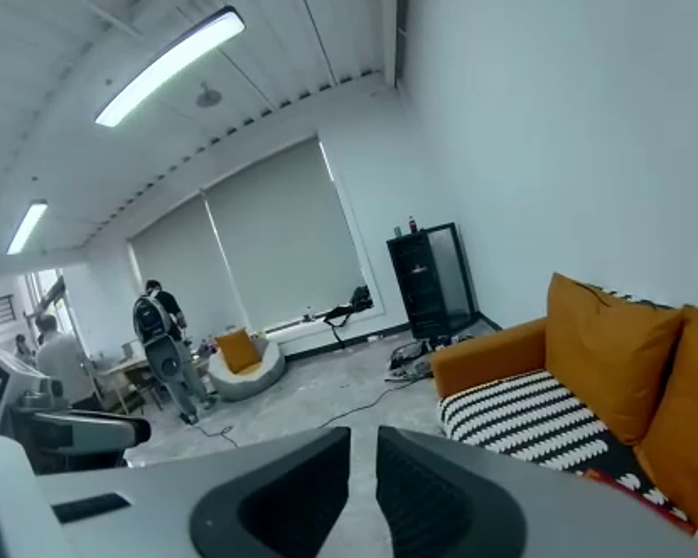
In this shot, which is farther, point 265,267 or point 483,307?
point 265,267

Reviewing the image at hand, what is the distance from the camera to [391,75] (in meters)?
2.210

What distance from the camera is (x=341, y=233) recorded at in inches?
115.95

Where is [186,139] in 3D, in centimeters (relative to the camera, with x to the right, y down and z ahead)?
(-181.6, -157.8, 245.6)

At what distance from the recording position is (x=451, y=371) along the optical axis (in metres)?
0.893

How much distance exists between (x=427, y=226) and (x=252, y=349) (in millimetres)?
2409

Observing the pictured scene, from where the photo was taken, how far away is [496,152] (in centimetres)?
117.6

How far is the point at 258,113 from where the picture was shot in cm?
259.0

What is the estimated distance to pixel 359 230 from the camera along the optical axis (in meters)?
2.746

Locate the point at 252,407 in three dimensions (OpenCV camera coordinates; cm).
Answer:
(-92.9, 118.1, 214.7)

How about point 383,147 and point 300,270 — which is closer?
point 383,147

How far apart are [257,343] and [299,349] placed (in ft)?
1.713

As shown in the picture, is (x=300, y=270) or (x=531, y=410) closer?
(x=531, y=410)

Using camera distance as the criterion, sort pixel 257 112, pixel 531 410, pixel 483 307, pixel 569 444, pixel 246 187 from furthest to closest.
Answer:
pixel 246 187, pixel 257 112, pixel 483 307, pixel 531 410, pixel 569 444

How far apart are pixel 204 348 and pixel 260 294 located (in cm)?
103.5

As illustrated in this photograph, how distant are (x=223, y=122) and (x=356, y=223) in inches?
73.42

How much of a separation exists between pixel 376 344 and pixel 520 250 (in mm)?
1821

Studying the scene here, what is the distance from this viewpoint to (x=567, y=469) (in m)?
0.371

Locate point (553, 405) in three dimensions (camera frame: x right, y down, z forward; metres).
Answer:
(0.633, 0.383, 0.586)

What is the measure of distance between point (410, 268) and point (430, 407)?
54.22 inches

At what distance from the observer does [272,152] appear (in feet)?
9.305

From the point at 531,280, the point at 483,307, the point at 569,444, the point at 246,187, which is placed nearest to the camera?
the point at 569,444

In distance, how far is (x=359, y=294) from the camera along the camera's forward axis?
9.534ft
